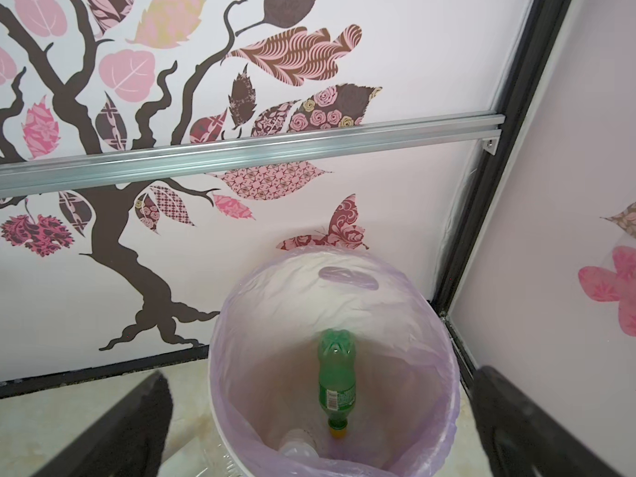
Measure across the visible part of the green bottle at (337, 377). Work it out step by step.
Actual size ~ 17.1 cm
Endpoints: (337, 330), (337, 437)
Size in the image = 437 - 330 = 107 px
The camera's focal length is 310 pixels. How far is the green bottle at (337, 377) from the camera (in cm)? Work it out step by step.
Depth = focal length * actual size / size in the image = 310 * 17.1 / 107 = 49.5 cm
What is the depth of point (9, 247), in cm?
47.4
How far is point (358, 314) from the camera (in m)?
0.485
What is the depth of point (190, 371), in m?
0.617
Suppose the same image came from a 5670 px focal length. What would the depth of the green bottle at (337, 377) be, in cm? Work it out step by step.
Depth = focal length * actual size / size in the image = 5670 * 17.1 / 107 = 906.1 cm
